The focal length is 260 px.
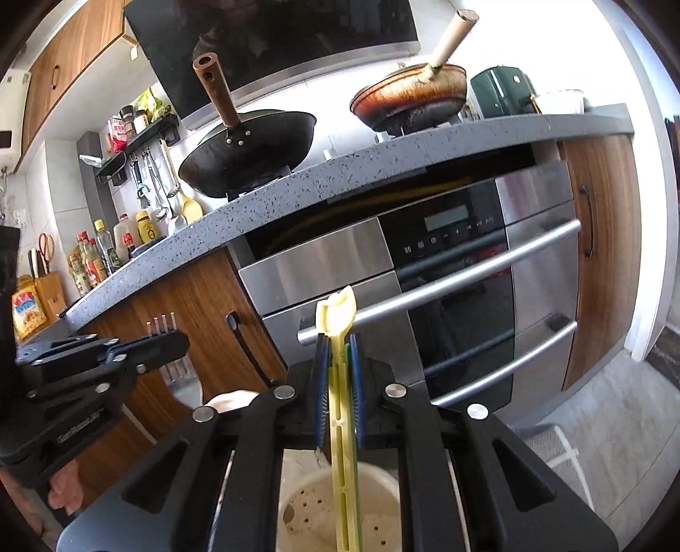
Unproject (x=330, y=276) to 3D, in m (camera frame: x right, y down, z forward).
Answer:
(-0.009, -0.002, 0.348)

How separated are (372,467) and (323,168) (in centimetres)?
28.3

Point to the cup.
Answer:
(315,510)

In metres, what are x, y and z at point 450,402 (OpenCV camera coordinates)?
(0.191, 0.209, 0.374)

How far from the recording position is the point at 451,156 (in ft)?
0.908

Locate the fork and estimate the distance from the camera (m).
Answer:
[185, 388], 0.142 m

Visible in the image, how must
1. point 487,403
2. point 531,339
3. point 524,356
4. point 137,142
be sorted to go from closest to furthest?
point 524,356
point 531,339
point 487,403
point 137,142

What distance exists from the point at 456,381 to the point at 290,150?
0.570 m

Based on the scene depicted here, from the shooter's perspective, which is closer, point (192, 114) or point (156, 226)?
point (192, 114)

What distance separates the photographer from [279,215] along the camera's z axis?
0.292m

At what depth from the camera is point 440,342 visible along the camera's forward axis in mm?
388

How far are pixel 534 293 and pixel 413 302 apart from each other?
26.7 centimetres

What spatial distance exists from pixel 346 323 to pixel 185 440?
87mm

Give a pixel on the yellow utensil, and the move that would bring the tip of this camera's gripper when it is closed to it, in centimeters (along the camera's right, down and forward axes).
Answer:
[336, 314], offset (-0.1, -1.8, 0.1)

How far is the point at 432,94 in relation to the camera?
0.423 meters

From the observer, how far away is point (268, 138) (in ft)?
1.463

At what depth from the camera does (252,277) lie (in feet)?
1.123

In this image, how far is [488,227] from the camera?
13.19 inches

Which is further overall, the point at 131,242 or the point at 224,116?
the point at 131,242

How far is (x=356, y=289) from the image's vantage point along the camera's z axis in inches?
13.98
